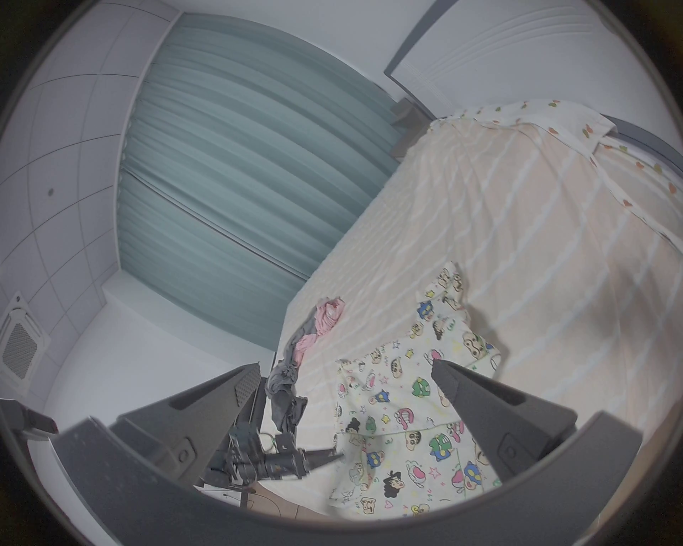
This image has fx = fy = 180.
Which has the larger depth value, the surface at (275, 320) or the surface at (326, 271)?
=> The surface at (275, 320)
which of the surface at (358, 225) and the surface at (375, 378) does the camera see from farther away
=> The surface at (358, 225)
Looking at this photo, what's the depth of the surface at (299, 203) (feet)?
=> Approximately 4.8 feet
